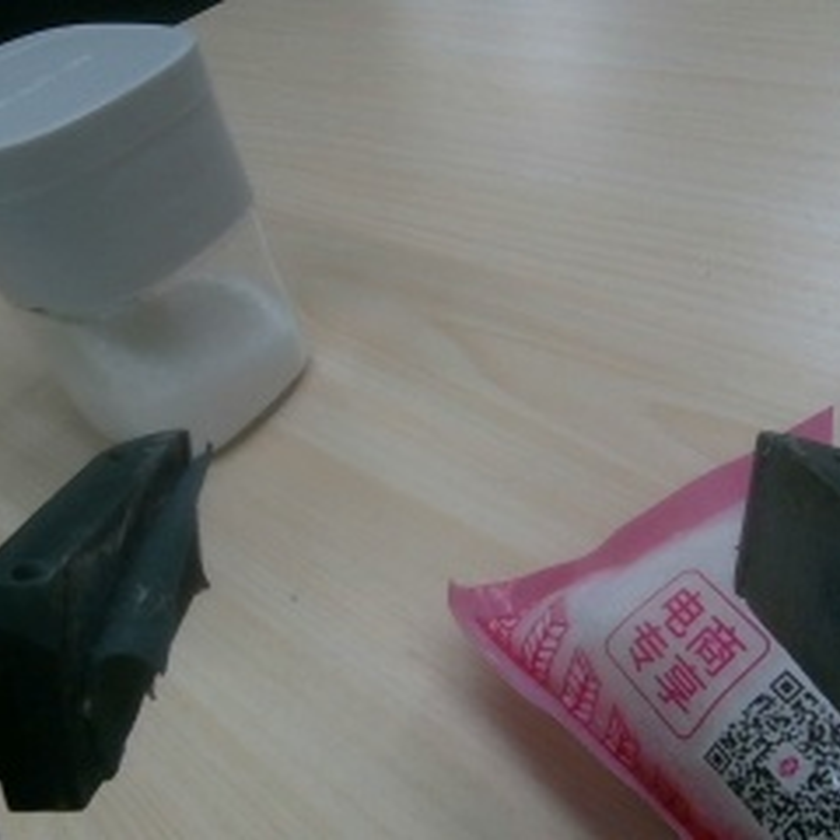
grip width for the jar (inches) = 3
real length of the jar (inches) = 5
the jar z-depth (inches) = 8
